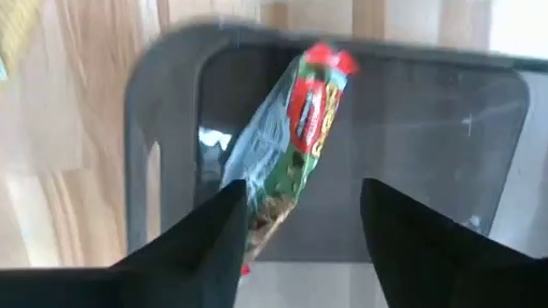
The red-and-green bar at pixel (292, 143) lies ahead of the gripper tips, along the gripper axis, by 4.2 centimeters.
